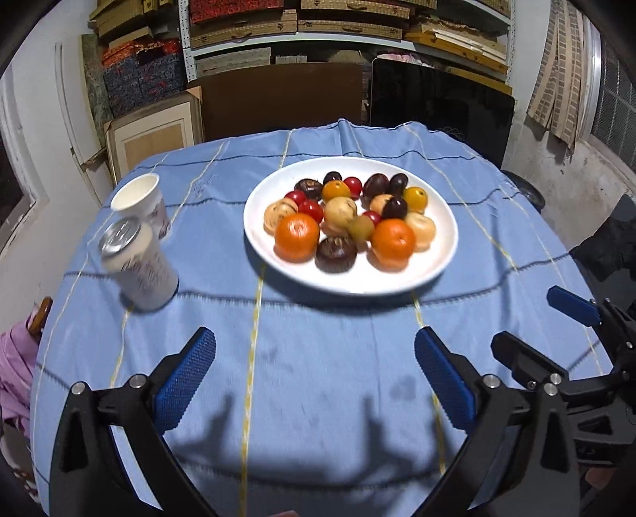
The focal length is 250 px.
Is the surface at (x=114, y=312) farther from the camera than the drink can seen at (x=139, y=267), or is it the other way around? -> the surface at (x=114, y=312)
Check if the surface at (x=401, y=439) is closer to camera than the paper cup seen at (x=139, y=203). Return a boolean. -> true
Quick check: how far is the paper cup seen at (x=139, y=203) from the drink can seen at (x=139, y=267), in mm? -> 94 millimetres
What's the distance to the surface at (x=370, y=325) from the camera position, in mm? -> 216 millimetres
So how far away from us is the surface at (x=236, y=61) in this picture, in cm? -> 87.8 centimetres
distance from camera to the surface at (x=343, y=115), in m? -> 1.109 metres
